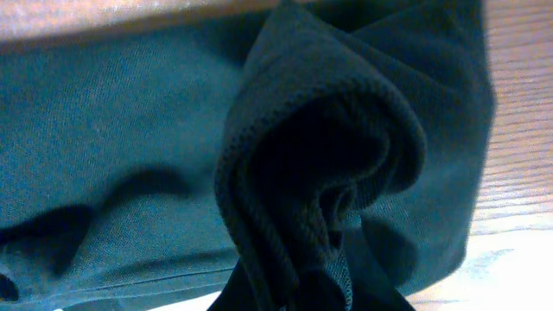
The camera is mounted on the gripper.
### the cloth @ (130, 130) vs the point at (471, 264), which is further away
The point at (471, 264)

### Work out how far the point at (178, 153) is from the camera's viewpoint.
14.2 cm

